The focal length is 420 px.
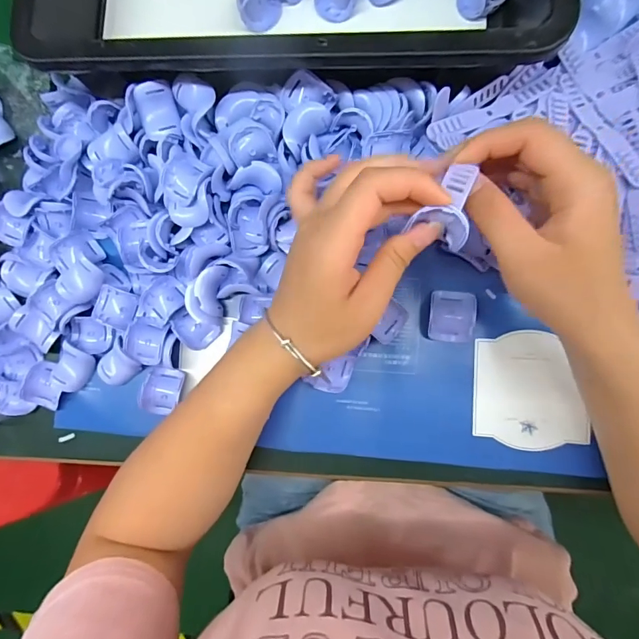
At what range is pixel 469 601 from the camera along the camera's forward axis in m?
0.236

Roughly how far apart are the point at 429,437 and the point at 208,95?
0.980 feet

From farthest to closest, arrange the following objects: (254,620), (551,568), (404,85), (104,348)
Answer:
1. (551,568)
2. (104,348)
3. (404,85)
4. (254,620)

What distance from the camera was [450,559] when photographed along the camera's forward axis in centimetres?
36.1

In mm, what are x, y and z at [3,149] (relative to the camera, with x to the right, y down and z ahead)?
(-279, -151, 350)

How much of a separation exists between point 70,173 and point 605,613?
0.570 m

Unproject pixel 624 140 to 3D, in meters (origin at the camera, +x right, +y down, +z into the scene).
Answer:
(0.201, -0.119, 0.295)

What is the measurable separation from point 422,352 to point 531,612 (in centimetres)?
16.2

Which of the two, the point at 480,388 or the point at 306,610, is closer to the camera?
the point at 306,610

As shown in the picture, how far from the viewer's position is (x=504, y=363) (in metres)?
0.316

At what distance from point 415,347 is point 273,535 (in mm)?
228

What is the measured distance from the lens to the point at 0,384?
13.41 inches

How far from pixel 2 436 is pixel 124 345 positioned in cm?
14.5

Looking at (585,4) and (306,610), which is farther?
(585,4)

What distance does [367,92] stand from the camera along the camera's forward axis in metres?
0.304

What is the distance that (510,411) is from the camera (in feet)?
1.038

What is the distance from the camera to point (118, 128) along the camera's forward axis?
1.009 feet

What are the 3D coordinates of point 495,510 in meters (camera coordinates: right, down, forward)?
(0.167, 0.182, 0.421)

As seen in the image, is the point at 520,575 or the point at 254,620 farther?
the point at 520,575

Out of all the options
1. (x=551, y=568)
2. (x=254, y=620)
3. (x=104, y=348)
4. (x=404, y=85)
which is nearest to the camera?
(x=254, y=620)

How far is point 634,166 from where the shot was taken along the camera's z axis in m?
0.287

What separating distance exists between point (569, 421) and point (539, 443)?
0.026m

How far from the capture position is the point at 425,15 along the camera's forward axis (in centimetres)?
32.3
